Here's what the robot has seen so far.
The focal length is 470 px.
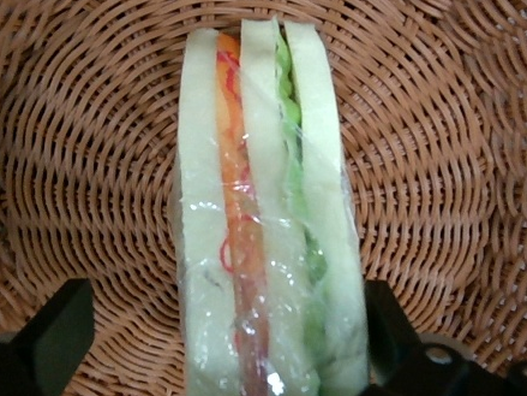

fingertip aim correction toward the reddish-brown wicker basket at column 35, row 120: Left: 0.085 m, up: 0.054 m.
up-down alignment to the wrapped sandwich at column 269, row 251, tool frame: Up: 0.029 m.
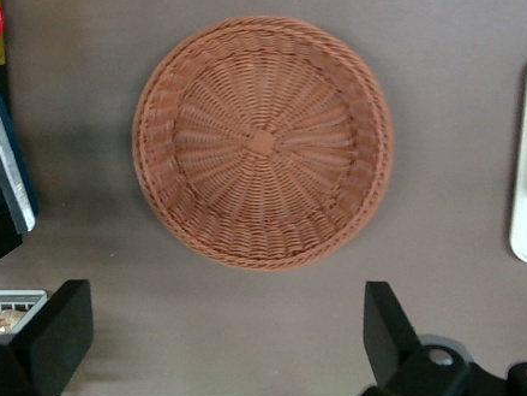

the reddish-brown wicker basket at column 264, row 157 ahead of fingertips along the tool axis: 0.400 m.
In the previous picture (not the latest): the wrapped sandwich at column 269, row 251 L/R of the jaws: Right.
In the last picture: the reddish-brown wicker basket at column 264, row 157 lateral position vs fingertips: Right: 0.013 m.
